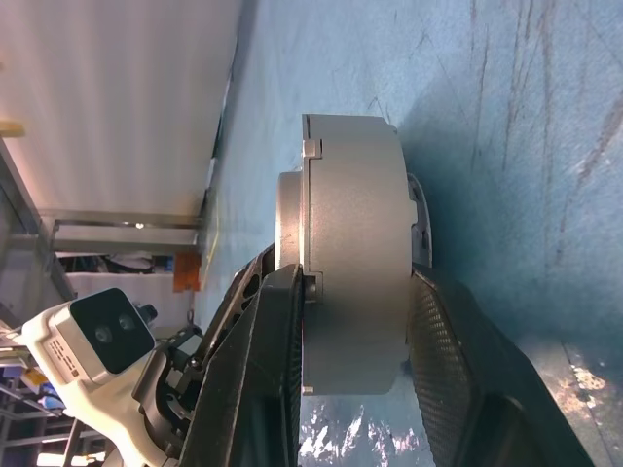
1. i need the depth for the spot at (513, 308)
9.9 centimetres
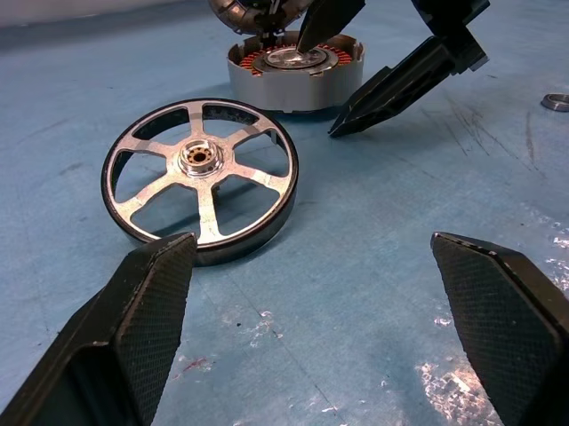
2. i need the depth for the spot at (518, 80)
26.9 centimetres
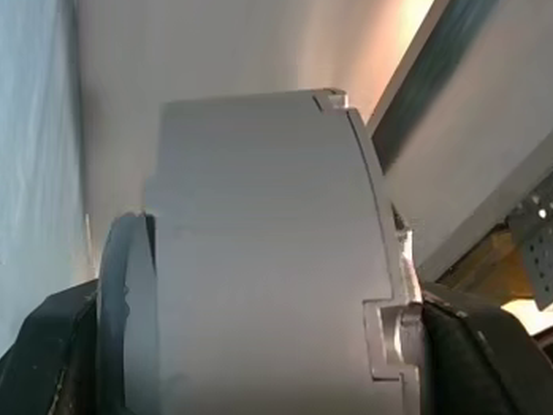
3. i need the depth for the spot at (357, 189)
8.8 centimetres
